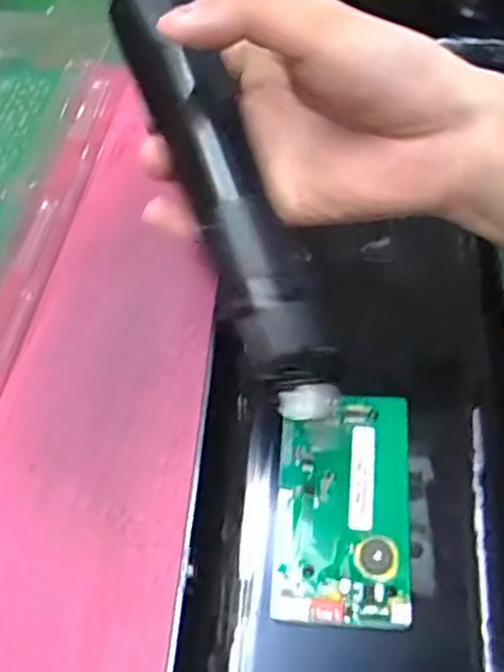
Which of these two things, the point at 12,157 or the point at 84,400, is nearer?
the point at 84,400

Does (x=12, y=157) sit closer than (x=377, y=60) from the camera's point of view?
No

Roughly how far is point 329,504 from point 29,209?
25.0cm

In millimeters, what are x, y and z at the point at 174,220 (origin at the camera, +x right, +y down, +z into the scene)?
(-31, -46, 292)

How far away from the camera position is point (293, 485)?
34.0 cm

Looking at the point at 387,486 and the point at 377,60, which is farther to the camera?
the point at 387,486

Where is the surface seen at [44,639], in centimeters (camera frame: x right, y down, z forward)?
(-9.3, 13.6, 32.6)

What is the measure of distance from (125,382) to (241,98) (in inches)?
6.09

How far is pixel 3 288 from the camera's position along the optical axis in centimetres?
41.1

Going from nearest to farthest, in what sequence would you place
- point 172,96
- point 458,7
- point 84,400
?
point 172,96 → point 84,400 → point 458,7

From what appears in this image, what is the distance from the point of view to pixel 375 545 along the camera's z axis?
1.036ft

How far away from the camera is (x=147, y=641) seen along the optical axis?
0.320 meters

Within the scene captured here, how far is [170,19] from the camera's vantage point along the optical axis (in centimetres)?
25.0

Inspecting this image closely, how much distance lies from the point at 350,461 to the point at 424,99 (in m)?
0.169

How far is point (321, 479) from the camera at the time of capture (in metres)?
0.341

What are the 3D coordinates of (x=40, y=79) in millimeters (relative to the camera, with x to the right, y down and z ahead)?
(-140, -170, 492)

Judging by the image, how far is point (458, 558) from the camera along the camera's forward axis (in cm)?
32.1

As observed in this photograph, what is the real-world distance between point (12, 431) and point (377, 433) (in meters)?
0.184

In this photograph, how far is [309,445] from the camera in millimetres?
349

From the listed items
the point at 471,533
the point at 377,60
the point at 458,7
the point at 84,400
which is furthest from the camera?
the point at 458,7

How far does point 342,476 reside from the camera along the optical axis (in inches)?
13.43

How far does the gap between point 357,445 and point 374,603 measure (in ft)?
0.240

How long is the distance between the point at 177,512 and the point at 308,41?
21.7 centimetres
